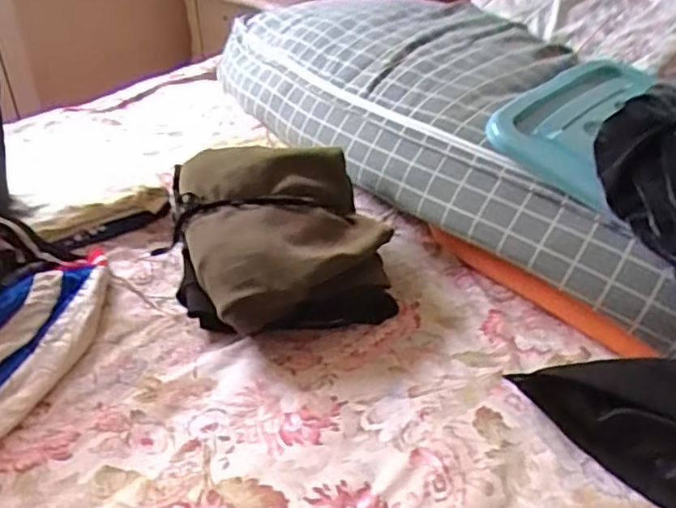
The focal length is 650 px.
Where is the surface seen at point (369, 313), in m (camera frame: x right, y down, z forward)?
(0.045, 0.086, 0.936)

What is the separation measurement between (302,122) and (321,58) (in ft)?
0.498

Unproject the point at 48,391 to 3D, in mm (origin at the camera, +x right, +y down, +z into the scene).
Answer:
(-363, 172, 809)

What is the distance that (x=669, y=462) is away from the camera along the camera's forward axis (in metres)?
0.706

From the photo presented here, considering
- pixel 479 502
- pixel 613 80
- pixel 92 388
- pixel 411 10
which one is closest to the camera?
pixel 479 502

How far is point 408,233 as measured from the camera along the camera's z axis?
1.132 meters

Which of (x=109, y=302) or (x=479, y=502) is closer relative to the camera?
(x=479, y=502)

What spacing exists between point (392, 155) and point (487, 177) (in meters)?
0.172

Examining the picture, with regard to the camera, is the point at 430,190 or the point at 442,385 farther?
the point at 430,190

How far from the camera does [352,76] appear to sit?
1.217 meters

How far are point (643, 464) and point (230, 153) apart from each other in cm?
68.9

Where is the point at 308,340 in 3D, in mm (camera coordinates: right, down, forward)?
(-42, 123, 917)

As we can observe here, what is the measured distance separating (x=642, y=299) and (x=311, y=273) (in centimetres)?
42.4

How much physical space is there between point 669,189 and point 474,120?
308mm

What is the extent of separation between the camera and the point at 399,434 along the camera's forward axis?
0.781m

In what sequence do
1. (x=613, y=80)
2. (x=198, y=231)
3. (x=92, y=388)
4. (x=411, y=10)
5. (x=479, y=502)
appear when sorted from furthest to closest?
(x=411, y=10) → (x=613, y=80) → (x=198, y=231) → (x=92, y=388) → (x=479, y=502)

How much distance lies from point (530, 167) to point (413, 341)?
0.297 metres

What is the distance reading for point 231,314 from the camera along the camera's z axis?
33.49 inches

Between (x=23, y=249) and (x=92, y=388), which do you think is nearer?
(x=92, y=388)

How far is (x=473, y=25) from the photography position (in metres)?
1.247

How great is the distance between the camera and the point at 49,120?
133.2 cm

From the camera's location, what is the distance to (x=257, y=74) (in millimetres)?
1357

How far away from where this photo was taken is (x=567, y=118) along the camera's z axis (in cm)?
97.8
